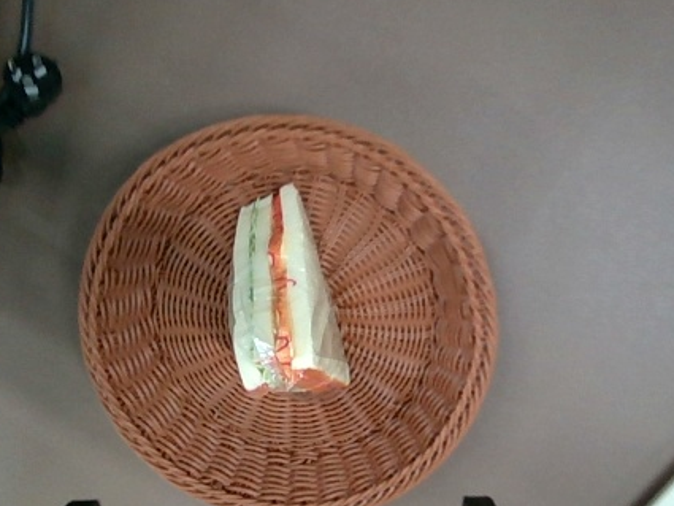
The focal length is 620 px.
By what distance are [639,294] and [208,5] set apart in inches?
15.04

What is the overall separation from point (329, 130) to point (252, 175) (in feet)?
0.25

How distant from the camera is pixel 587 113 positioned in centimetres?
44.2

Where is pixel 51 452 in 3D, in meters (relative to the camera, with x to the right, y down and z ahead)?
(-0.245, 0.172, 0.522)

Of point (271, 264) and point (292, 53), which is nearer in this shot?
point (271, 264)

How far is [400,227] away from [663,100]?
0.21 metres

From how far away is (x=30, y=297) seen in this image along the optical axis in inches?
19.79

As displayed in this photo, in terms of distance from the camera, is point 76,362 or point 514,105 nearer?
point 514,105

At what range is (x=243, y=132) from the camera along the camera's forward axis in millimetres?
414

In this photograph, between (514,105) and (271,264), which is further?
(514,105)

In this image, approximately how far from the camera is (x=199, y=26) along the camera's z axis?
461 mm

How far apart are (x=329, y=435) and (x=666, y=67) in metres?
0.37

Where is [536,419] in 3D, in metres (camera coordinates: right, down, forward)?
(0.160, 0.133, 0.477)

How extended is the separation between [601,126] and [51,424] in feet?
1.64

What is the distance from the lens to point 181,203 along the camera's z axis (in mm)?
454

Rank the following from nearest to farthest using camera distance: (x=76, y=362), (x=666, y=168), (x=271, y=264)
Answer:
(x=271, y=264), (x=666, y=168), (x=76, y=362)

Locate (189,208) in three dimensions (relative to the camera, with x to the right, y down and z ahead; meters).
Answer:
(-0.108, -0.032, 0.460)

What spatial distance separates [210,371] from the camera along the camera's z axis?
491 mm

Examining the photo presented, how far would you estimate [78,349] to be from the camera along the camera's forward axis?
0.51 m

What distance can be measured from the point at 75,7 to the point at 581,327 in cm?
44.4

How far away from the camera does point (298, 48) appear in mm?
456

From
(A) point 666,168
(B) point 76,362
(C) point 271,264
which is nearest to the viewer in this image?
(C) point 271,264

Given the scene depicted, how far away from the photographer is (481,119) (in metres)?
0.45
